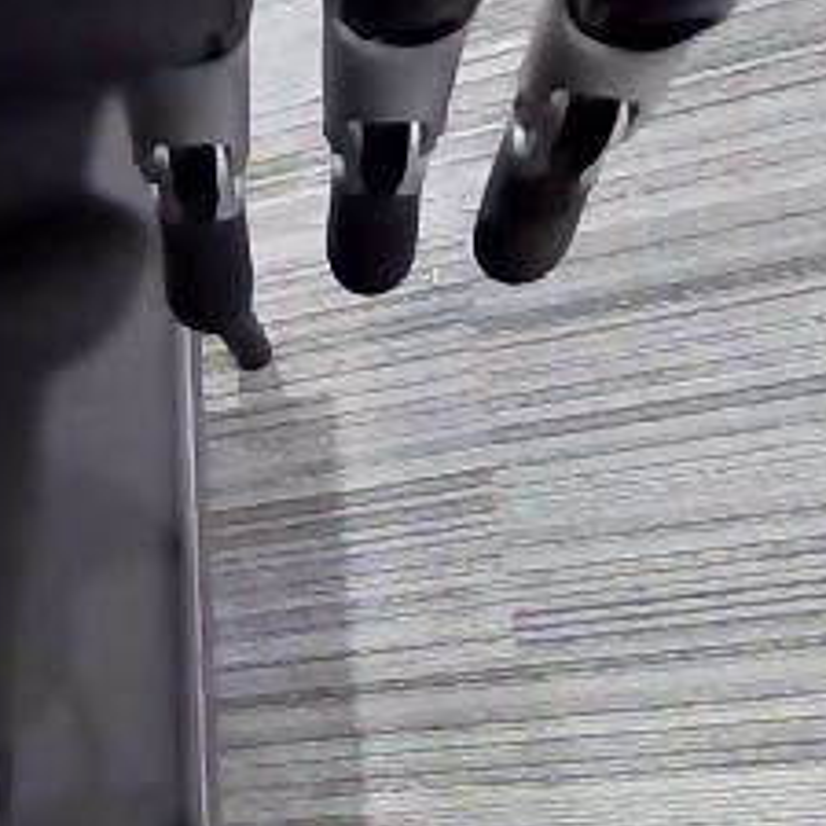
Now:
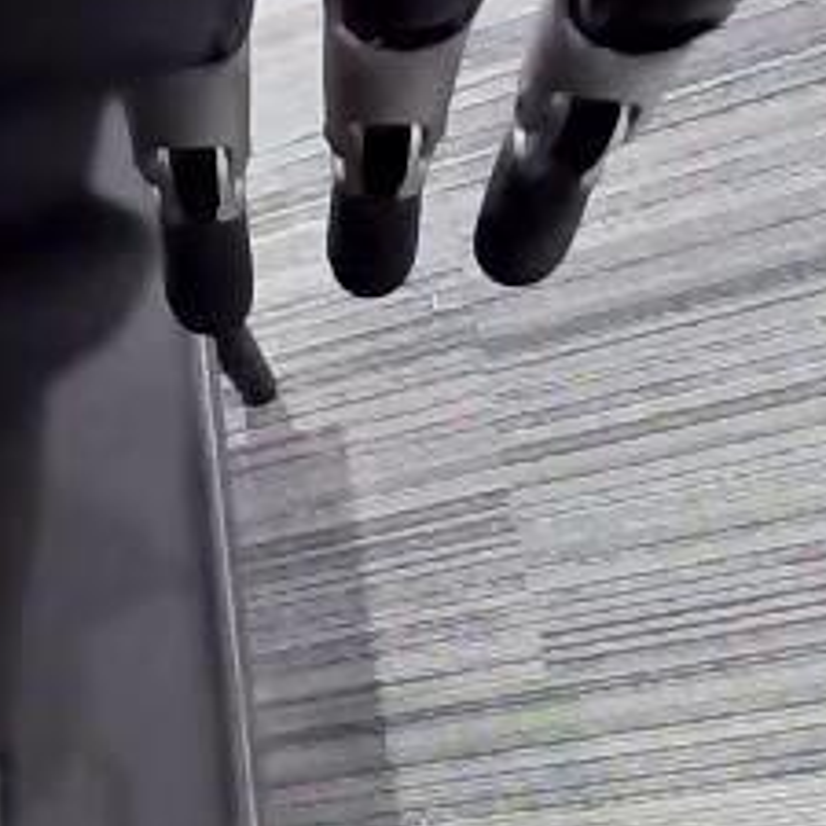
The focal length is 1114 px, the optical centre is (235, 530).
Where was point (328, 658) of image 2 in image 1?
[305, 624]
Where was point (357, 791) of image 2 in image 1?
[326, 755]
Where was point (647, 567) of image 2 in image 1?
[622, 554]
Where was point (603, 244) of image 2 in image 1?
[605, 229]
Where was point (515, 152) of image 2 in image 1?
on the gripper
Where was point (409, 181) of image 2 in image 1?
on the gripper
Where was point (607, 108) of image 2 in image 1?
on the gripper
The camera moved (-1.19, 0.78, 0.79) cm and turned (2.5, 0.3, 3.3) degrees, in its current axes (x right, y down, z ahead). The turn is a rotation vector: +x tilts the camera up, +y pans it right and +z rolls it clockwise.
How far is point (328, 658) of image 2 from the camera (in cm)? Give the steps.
In image 1: (305, 624)
Lens distortion: small
Corrected for the turn = (305, 624) rotated by (-2.5, -0.3, -3.3) degrees = (306, 669)
Shift in x = 306 - 328 = -22 px
Pixels from centre = 306 - 235 = 71 px
Depth = (focal length * move right - pixels from centre * move ahead) / shift = (1114 * (-1.19) - 71 * 0.79) / (-22) = (-1325.66 - 56.09) / (-22) = -1381.75 / (-22) = 62.8 cm
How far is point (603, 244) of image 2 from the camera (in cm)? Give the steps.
In image 1: (605, 229)
Lens distortion: small
Corrected for the turn = (605, 229) rotated by (-2.5, -0.3, -3.3) degrees = (578, 261)
Shift in x = 578 - 603 = -25 px
Pixels from centre = 578 - 235 = 343 px
Depth = (focal length * move right - pixels from centre * move ahead) / shift = (1114 * (-1.19) - 343 * 0.79) / (-25) = (-1325.66 - 270.97) / (-25) = -1596.63 / (-25) = 63.9 cm
